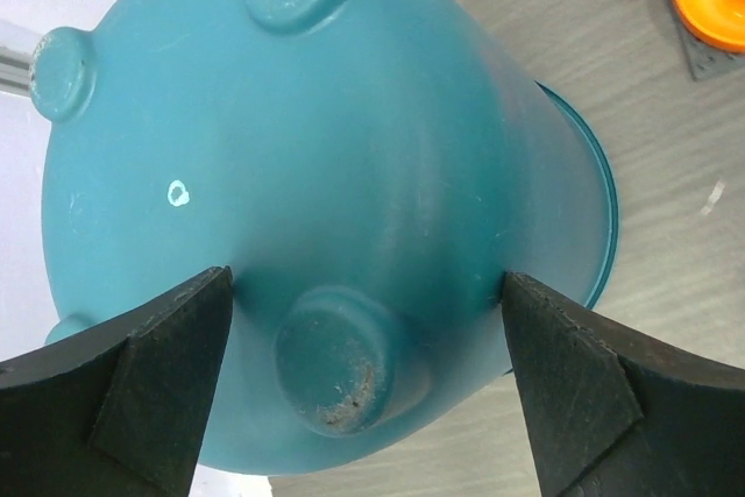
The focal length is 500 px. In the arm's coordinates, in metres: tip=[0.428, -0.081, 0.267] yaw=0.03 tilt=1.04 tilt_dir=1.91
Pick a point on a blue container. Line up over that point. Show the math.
Blue container: pixel (307, 139)
Going straight down, the gripper lands at: (366, 280)
Gap right in the image: about -0.008 m
Gap up in the image: about 0.039 m
Image right, in the arm's axes = (cos(yaw), sin(yaw)) = (cos(0.03), sin(0.03)) = (1.000, 0.030)
Image up, in the arm's axes = (-sin(yaw), cos(yaw)) = (-0.030, 1.000)
Move = gap right * image right + gap up * image up = -0.008 * (1.000, 0.030) + 0.039 * (-0.030, 1.000) = (-0.009, 0.039) m
Target = tip + move = (0.428, -0.081) + (-0.009, 0.039) = (0.419, -0.042) m
Length of the move = sqrt((-0.009)^2 + 0.039^2) = 0.040 m
Lined up to begin with (within 0.02 m)? 0.040 >= 0.02, so no
